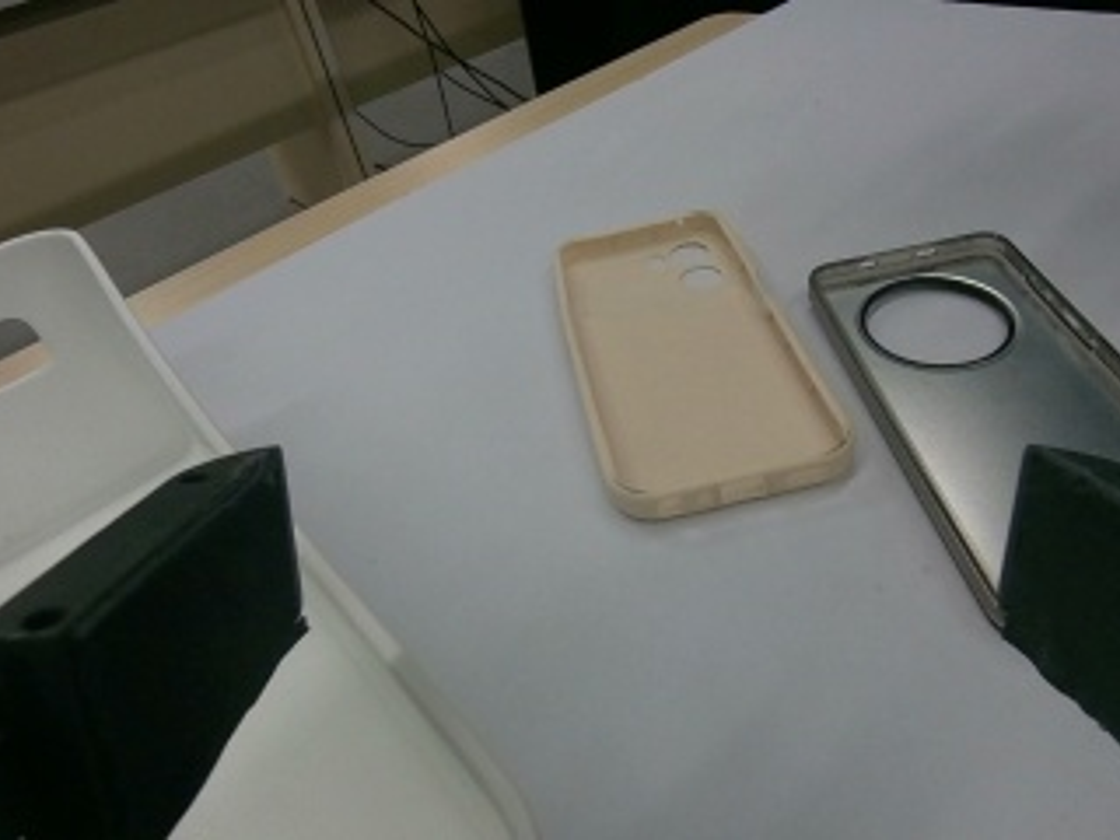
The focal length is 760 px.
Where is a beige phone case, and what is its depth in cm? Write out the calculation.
Location: (719, 428)
Edge pixels: (583, 390), (794, 337)
Size in the image = sqrt((794 - 583)^2 + (390 - 337)^2) = 218 px
Actual size ≈ 8.3 cm
Distance from the camera = focal length * actual size / size in the image = 760 * 8.3 / 218 = 28.9 cm
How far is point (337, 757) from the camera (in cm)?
19.9
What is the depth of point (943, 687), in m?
0.187
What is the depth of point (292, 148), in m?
1.926
